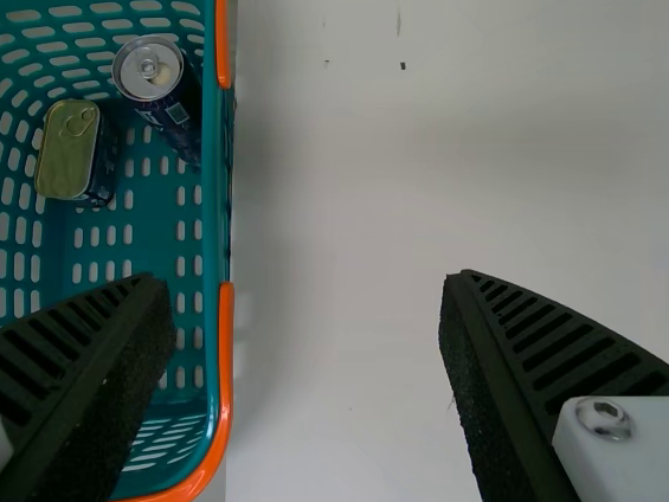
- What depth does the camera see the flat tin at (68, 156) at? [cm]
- 44.2 cm
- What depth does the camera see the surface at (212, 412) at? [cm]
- 25.4 cm
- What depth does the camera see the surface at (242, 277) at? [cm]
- 32.7 cm
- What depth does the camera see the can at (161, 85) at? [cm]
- 33.9 cm
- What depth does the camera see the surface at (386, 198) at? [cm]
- 33.1 cm
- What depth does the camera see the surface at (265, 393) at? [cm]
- 31.3 cm
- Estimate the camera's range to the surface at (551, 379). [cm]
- 8.2 cm
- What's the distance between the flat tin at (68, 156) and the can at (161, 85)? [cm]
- 16.8 cm
